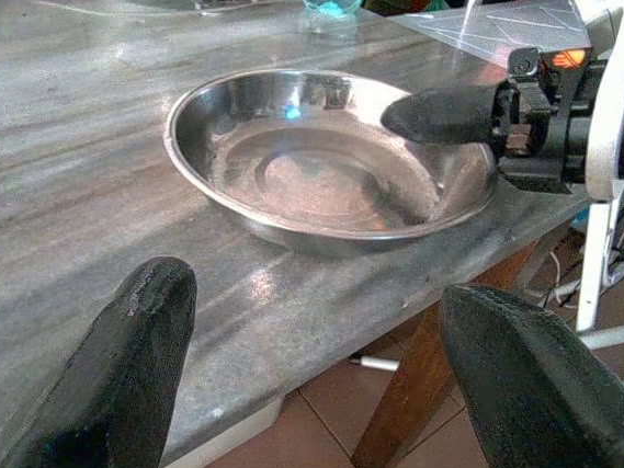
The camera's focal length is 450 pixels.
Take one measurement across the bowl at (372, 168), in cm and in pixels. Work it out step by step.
True size ≈ 15.6 cm
Edge pixels: (165, 136), (493, 188)
Apparent size = √((493 − 165)² + (188 − 136)²) = 332 px
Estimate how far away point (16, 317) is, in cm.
16.2
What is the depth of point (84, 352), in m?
0.066
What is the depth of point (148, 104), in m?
0.290
